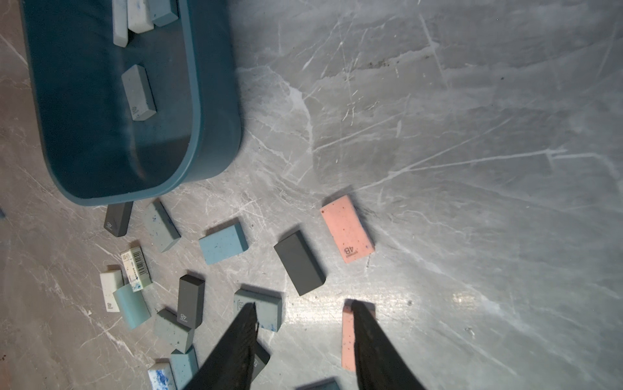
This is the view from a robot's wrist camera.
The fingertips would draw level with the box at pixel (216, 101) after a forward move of 98 mm.
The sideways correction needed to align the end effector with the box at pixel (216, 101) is 62 mm left.
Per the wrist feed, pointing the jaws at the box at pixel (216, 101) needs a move up.
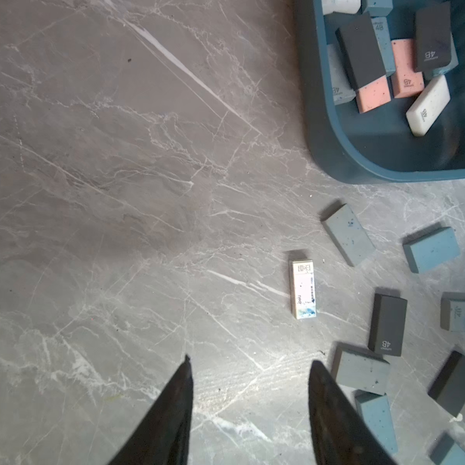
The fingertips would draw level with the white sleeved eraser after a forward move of 101 mm.
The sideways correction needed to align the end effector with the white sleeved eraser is 39 mm right.
